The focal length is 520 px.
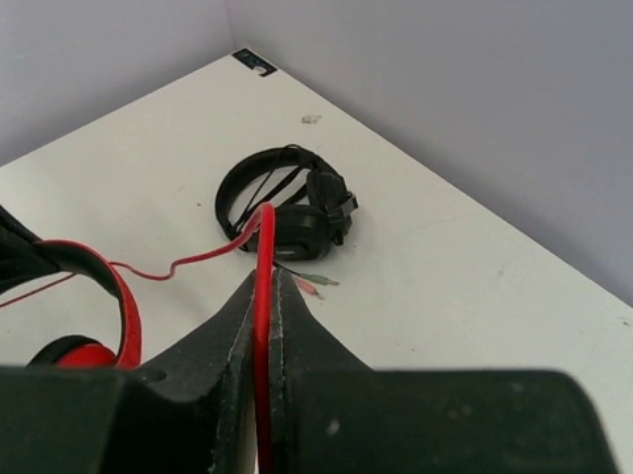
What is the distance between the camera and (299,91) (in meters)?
0.869

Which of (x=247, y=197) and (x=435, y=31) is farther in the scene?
(x=247, y=197)

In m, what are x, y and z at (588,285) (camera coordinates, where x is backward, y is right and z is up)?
(-0.593, 0.305, -0.055)

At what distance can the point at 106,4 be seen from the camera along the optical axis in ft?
2.620

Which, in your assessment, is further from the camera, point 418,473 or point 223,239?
point 223,239

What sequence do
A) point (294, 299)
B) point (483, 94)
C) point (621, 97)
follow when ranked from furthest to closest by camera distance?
point (483, 94)
point (621, 97)
point (294, 299)

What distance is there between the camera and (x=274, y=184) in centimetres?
72.9

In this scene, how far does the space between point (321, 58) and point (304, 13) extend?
72 millimetres

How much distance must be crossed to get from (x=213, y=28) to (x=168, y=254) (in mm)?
500

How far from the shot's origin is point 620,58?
448 mm

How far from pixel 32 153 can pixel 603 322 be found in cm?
84.5

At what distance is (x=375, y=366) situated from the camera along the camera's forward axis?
1.798 feet

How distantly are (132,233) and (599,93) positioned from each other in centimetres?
56.8

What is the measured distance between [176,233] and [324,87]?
0.355 metres

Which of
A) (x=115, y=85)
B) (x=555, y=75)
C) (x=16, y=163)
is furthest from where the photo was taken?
(x=115, y=85)

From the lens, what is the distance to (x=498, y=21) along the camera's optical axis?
0.522 m

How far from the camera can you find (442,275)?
2.019 ft

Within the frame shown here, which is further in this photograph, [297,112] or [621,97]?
[297,112]

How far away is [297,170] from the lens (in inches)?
26.53

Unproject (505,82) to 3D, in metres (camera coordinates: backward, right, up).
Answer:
(-0.558, 0.202, 0.166)

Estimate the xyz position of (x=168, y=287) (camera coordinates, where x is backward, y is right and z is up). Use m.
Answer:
(-0.632, -0.183, -0.062)

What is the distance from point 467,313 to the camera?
58.1cm

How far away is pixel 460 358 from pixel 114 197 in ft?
1.702
